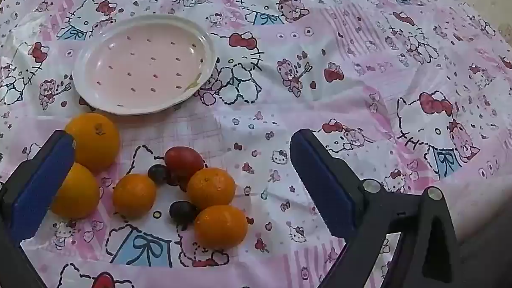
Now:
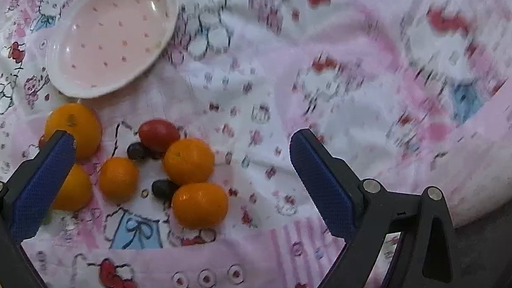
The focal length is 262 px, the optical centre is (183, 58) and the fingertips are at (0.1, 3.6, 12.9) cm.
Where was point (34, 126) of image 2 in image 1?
[43, 126]
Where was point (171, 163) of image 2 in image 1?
[195, 186]
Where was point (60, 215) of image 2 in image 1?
[52, 221]
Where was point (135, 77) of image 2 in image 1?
[166, 107]
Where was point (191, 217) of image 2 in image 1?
[214, 233]
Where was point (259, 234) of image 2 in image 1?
[272, 258]
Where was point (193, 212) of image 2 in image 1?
[216, 228]
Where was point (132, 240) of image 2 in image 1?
[138, 257]
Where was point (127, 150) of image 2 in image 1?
[149, 170]
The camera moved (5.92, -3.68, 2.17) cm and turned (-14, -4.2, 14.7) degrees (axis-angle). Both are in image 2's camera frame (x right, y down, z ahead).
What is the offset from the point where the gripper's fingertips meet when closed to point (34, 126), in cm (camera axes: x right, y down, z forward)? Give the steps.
Match in image 1: (43, 126)
Lens distortion: too large to triangulate
Depth ~ 29.7 cm
Right of the camera ~ -19.6 cm
Down from the camera ~ 9.0 cm
From the fingertips = (right, down, depth) - fingertips = (-19.6, 9.0, 29.7) - (0.1, 3.6, 12.9) = (-19.7, 5.4, 16.8) cm
Between the fingers? no
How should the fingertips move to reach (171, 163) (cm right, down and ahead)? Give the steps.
Match in image 1: (195, 186)
Lens distortion: too large to triangulate
Depth ~ 20.2 cm
Right of the camera ~ -1.0 cm
Down from the camera ~ 8.6 cm
From the fingertips = (right, down, depth) - fingertips = (-1.0, 8.6, 20.2) - (0.1, 3.6, 12.9) = (-1.1, 5.0, 7.3) cm
Between the fingers? no
